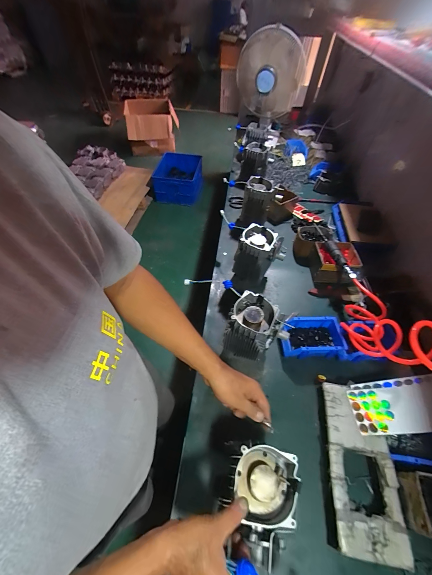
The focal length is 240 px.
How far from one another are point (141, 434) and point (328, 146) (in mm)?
1784

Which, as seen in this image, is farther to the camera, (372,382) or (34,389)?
(372,382)

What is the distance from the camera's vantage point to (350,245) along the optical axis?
94.6 cm

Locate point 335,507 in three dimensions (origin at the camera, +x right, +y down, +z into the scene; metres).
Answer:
(0.255, 0.471, 0.505)

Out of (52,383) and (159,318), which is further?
(159,318)

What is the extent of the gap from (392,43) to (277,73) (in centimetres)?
69.4

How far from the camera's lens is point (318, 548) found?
504mm

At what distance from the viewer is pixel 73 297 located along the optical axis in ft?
0.69

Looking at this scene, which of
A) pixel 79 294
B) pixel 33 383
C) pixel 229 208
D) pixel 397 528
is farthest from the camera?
pixel 229 208

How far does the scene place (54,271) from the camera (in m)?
0.20

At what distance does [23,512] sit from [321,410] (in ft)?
2.29

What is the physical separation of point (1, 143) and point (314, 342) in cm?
82.1

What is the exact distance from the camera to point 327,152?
1.51 metres

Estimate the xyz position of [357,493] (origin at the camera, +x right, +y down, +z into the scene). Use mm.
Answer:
(336, 491, 563)

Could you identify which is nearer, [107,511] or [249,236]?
[107,511]

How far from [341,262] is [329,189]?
2.323 ft

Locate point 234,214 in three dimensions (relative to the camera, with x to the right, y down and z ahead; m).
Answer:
(0.097, -0.386, 1.248)

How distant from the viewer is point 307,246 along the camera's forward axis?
95.6 centimetres

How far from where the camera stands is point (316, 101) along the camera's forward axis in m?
1.94

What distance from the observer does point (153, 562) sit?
29.7 cm

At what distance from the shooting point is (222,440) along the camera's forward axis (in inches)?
24.03

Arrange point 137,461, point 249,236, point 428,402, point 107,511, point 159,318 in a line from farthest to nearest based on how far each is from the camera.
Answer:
point 249,236, point 428,402, point 159,318, point 137,461, point 107,511

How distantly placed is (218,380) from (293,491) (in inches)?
9.08
